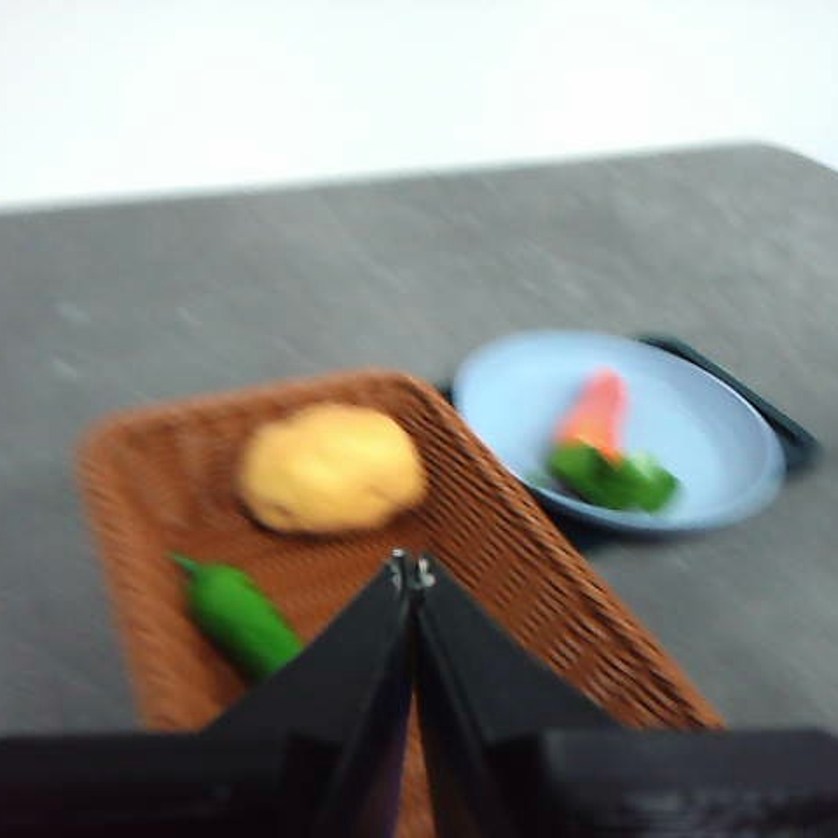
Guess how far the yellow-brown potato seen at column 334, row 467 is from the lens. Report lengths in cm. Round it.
39 cm
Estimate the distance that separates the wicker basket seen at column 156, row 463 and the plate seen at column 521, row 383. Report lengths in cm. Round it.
27 cm
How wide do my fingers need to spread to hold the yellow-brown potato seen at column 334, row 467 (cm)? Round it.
9 cm
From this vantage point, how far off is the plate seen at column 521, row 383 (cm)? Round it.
57 cm
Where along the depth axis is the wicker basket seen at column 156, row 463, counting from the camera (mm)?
410 mm
